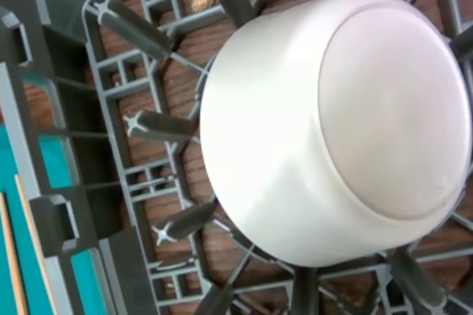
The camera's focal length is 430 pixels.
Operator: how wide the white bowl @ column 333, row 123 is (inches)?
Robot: around 4 inches
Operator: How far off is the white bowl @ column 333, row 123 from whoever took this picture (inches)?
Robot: around 6 inches
